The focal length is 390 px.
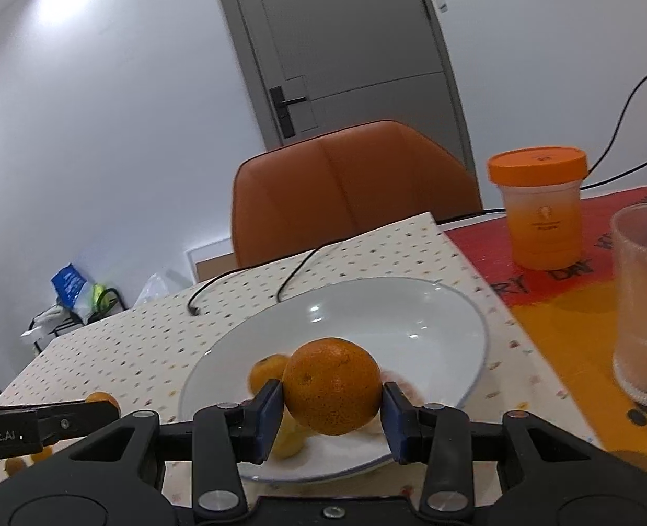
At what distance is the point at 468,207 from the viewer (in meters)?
0.71

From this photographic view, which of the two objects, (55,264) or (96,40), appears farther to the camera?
(55,264)

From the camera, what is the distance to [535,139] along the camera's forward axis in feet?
3.52

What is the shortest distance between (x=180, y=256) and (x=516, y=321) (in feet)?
5.87

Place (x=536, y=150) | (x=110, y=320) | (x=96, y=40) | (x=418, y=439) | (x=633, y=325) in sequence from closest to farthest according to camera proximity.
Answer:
(x=418, y=439), (x=633, y=325), (x=536, y=150), (x=110, y=320), (x=96, y=40)

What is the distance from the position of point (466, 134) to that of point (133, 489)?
1.83 m

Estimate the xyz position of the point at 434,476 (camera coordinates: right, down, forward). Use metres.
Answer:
(0.020, 0.039, 0.062)

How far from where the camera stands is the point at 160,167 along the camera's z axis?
5.557ft

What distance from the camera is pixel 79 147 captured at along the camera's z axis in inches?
64.42

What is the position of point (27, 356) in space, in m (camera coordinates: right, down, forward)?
(-2.038, 0.587, 2.051)

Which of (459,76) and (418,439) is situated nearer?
(418,439)

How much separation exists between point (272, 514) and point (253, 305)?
407 mm

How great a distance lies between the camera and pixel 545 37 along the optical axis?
0.80m

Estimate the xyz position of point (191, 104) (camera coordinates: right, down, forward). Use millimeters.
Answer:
(-596, -724, 1602)

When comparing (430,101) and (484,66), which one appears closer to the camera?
(484,66)

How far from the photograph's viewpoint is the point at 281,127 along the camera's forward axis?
1643 millimetres

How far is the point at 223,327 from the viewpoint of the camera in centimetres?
41.9

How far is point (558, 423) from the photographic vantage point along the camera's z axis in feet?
0.56

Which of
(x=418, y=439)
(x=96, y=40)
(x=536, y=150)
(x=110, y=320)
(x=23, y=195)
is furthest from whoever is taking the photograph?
(x=23, y=195)

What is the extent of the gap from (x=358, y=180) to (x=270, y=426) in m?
0.68

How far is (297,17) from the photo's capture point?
147.3 cm

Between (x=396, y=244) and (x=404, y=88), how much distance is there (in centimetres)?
133.8

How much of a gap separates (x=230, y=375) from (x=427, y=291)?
0.536ft
